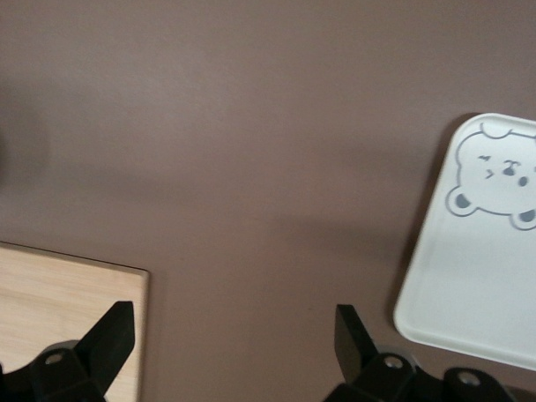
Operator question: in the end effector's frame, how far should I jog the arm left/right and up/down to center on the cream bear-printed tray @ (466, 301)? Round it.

Aligning the claw with the cream bear-printed tray @ (466, 301) in gripper coordinates takes 25 cm to the right and 8 cm down.

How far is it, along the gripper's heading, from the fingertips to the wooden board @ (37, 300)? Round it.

26 cm.

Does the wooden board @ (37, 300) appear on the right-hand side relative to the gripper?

no

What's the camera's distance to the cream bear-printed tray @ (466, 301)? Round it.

39 cm, roughly.

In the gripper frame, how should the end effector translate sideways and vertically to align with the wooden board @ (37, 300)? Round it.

In the tool frame, pointing the fingers straight at the wooden board @ (37, 300) calls for a shift of 27 cm to the left and 10 cm down.

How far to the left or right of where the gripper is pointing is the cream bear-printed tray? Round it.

25 cm to the right to line up with the cream bear-printed tray.

